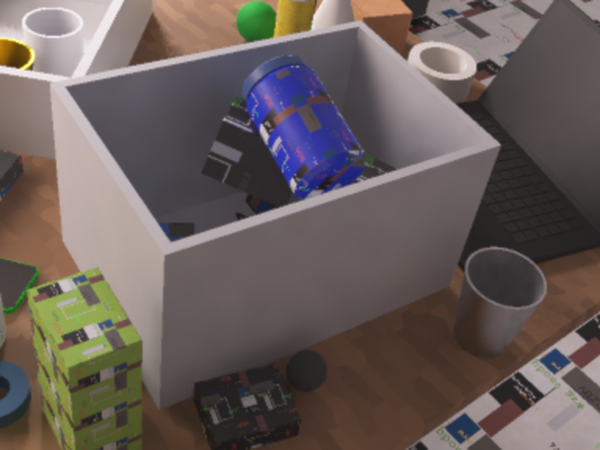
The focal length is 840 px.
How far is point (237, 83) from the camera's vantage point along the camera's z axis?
960mm

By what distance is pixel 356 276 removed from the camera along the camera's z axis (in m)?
0.882

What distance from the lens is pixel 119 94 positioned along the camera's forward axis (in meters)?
0.883

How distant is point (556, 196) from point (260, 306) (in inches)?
20.79

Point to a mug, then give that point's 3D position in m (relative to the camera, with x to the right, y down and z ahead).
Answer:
(55, 49), at (-0.326, -0.235, 1.140)

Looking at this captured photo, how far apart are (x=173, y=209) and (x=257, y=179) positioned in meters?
0.180

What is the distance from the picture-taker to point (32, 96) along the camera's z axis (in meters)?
1.029

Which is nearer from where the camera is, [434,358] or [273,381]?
[273,381]

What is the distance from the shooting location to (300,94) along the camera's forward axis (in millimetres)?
840

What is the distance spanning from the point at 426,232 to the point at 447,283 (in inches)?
5.07

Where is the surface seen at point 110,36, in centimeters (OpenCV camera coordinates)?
(-25.1, -24.9, 112.5)

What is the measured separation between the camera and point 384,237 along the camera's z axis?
2.825 feet

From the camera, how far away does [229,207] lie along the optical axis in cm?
106.4

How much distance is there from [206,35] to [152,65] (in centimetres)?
48.7

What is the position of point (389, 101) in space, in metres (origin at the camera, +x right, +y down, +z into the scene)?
(0.106, -0.147, 0.994)

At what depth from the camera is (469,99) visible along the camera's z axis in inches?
52.05

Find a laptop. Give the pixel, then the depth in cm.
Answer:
(575, 140), 115.6 cm
